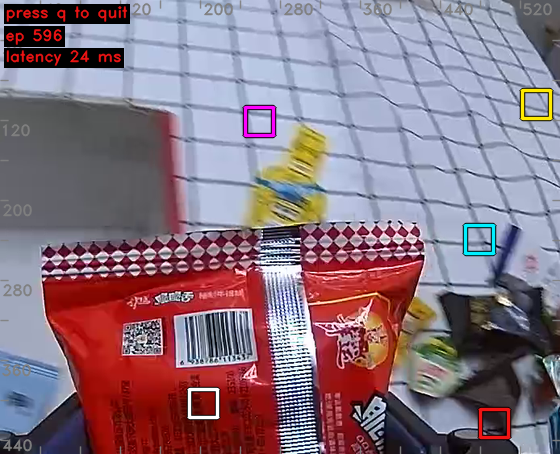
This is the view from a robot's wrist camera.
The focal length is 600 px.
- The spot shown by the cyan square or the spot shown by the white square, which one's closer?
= spot shown by the white square
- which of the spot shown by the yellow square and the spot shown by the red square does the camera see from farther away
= spot shown by the yellow square
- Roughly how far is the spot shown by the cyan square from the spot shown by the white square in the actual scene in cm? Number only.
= 39.0
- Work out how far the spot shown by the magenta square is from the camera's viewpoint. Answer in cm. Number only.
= 47.2
